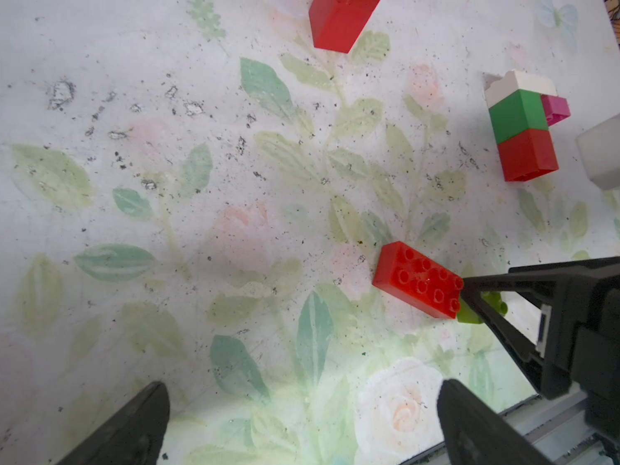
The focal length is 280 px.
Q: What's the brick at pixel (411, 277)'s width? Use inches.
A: 1.3in
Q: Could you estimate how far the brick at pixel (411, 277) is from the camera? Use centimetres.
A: 19.9cm
